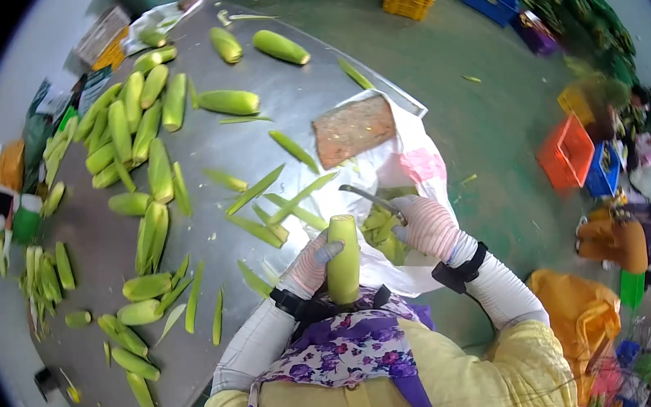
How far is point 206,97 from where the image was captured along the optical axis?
0.642 m

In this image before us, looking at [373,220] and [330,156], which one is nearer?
[330,156]

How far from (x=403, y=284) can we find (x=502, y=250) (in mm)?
1177

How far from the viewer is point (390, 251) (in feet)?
2.846

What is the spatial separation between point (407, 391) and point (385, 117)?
1.865 ft

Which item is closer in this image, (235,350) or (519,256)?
(235,350)

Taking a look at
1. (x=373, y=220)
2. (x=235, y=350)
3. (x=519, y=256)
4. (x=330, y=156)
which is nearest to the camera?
(x=235, y=350)

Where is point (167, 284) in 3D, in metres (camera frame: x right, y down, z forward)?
(-0.430, 0.206, 0.548)

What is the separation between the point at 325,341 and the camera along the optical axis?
0.296 meters

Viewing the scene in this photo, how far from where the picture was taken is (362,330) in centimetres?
29.8

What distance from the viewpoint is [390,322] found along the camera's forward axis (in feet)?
0.980

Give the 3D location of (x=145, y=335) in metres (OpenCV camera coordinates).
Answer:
(-0.561, 0.380, 0.536)

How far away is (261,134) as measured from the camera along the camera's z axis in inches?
25.32

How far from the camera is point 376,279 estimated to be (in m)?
0.648

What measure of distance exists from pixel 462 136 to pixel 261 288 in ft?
5.095

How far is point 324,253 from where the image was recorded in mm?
402

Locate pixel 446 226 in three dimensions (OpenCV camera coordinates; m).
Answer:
(0.196, 0.035, 0.372)

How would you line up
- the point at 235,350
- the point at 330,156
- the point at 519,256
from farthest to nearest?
1. the point at 519,256
2. the point at 330,156
3. the point at 235,350

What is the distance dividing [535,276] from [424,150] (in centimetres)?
140.7

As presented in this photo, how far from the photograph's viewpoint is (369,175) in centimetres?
61.7

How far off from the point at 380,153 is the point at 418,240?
0.305 m

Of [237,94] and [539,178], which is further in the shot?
[539,178]

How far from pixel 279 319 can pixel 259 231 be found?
0.872 ft
